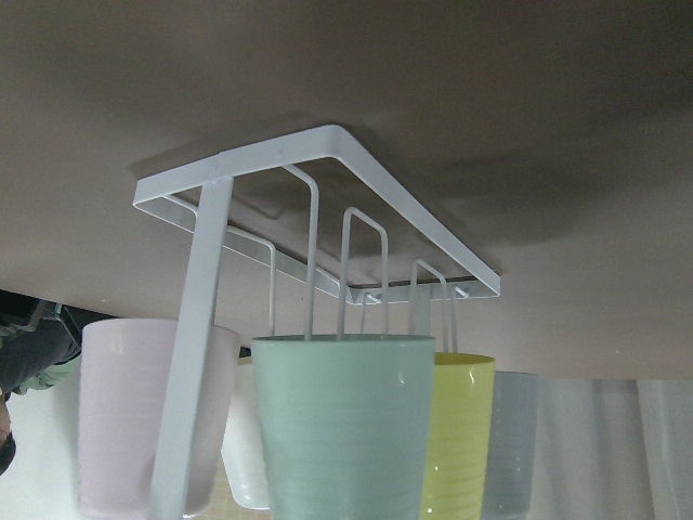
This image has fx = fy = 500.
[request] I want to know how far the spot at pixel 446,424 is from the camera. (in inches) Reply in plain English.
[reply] From the lens, the spot at pixel 446,424 is about 9.2 inches away.
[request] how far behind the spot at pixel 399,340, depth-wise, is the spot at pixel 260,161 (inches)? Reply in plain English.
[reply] The front-to-back separation from the spot at pixel 399,340 back to the spot at pixel 260,161 is 1.4 inches.
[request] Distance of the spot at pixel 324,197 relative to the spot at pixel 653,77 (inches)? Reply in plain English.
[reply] Taking depth into account, the spot at pixel 653,77 and the spot at pixel 324,197 are 6.2 inches apart.
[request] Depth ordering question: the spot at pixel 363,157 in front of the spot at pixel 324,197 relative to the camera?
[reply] Yes.
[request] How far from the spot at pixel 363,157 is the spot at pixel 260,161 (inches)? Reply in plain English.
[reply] A string stretched from the spot at pixel 260,161 to the spot at pixel 363,157 would measure 1.7 inches.
